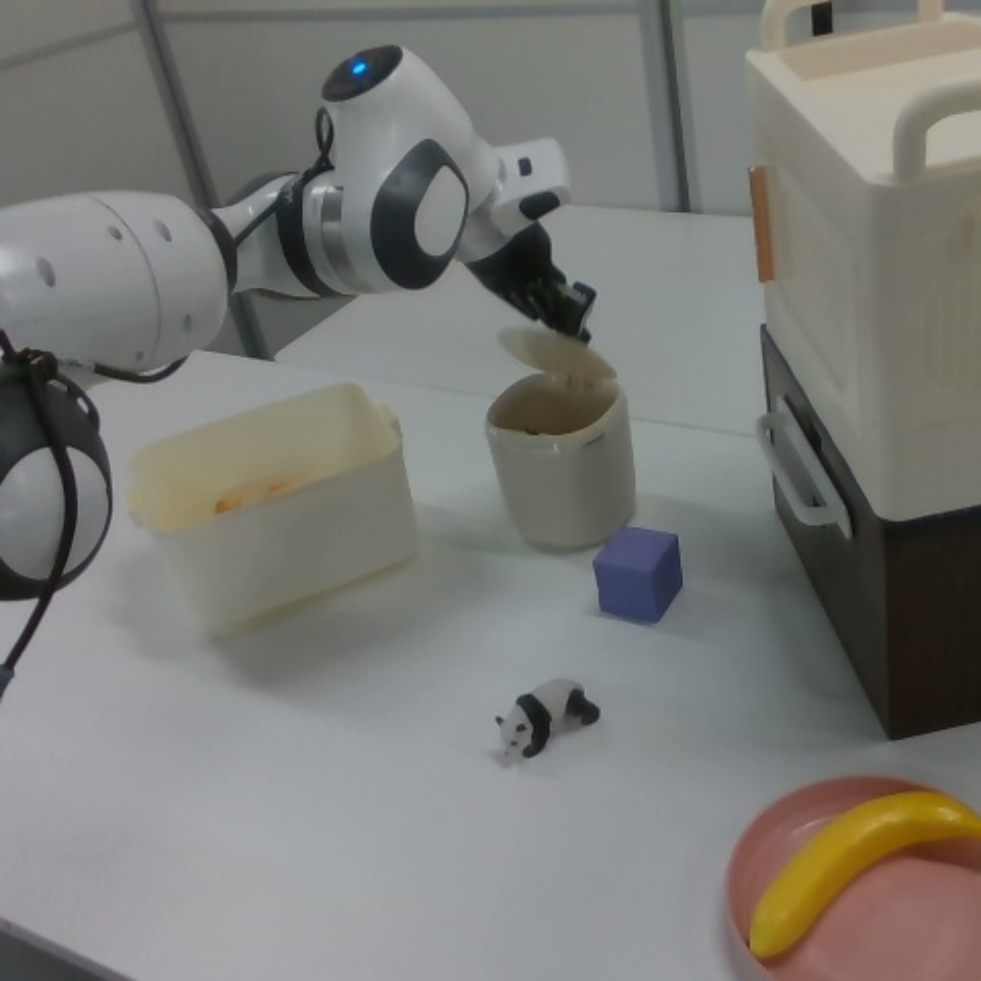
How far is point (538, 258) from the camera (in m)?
1.07
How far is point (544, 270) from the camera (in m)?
1.08
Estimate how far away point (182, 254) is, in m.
0.72
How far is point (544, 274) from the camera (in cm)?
108.5
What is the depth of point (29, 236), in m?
0.66
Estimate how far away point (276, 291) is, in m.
0.97
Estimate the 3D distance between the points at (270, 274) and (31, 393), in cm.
34.7
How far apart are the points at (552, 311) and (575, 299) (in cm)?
4.4
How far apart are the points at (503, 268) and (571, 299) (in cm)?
7.4
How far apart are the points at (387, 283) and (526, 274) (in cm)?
17.7
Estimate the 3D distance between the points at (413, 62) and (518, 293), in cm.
25.3
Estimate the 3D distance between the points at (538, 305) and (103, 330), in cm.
49.1
